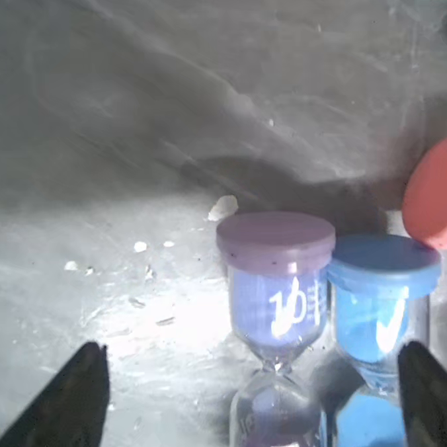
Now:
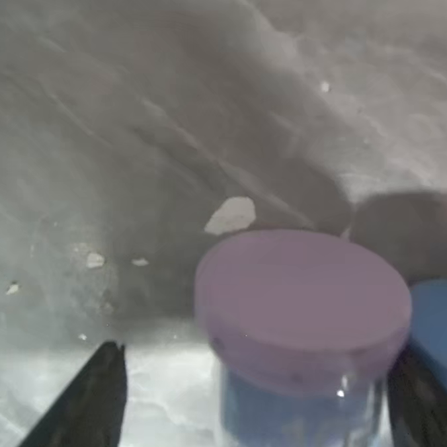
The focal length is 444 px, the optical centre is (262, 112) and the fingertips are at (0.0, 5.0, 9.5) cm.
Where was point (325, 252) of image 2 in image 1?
[283, 216]
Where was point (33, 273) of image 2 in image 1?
[102, 260]
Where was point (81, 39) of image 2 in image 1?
[126, 110]
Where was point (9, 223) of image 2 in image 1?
[86, 228]
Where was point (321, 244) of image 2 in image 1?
[280, 215]
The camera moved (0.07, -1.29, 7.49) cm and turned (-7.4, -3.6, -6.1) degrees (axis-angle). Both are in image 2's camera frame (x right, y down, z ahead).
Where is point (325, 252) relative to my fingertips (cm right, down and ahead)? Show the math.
Match in image 1: (283, 216)
Lens distortion: small
With the camera's turn undone = (283, 216) rotated by (7.4, 3.6, 6.1) degrees = (302, 160)
Parallax in y = 160 - 252 = -92 px
Pixels from centre = 160 - 112 = 48 px
Depth = (focal length · move down - pixels from centre · move ahead) / parallax = (444 · (-1.29) - 48 · 7.49) / (-92) = (-572.76 - 359.52) / (-92) = -932.28 / (-92) = 10.1 cm
Right of the camera ≈ 1.4 cm
Down from the camera ≈ 3.0 cm
Offset = (right, down, depth) - fingertips = (1.4, 3.0, 10.1) - (0.0, 5.0, 9.5) = (1.4, -2.0, 0.6) cm
Would the fingertips close on that exact spot? maybe
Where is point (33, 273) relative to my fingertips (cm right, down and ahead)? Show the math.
Match in image 1: (102, 260)
Lens distortion: small
With the camera's turn undone = (102, 260) rotated by (7.4, 3.6, 6.1) degrees = (126, 181)
Parallax in x = 126 - 33 = 93 px
Pixels from centre = 126 - 262 = -136 px
Depth = (focal length · move right - pixels from centre · move ahead) / parallax = (444 · 0.07 - (-136) · 7.49) / 93 = (31.08 - (-1018.64)) / 93 = 1049.72 / 93 = 11.3 cm
Right of the camera ≈ -5.8 cm
Down from the camera ≈ 3.8 cm
Offset = (right, down, depth) - fingertips = (-5.8, 3.8, 11.3) - (0.0, 5.0, 9.5) = (-5.8, -1.2, 1.8) cm
Would the fingertips close on that exact spot? no
